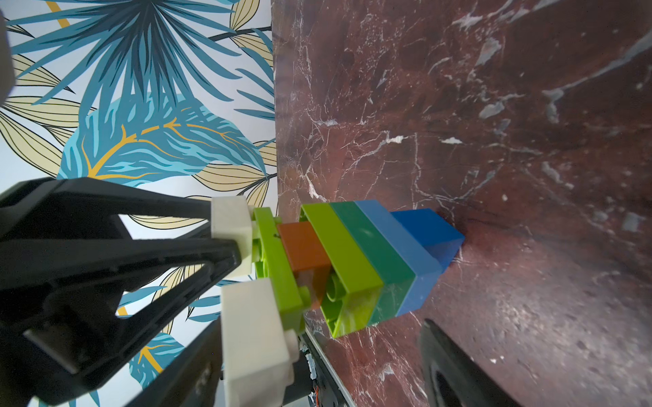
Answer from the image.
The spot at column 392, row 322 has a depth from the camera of 221 millimetres.
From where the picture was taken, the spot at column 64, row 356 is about 86 millimetres away.
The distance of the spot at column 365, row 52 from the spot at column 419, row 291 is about 217 millimetres.
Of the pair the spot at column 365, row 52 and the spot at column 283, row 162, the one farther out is the spot at column 283, row 162.
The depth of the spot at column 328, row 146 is 321 millimetres.
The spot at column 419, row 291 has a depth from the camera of 120 millimetres.
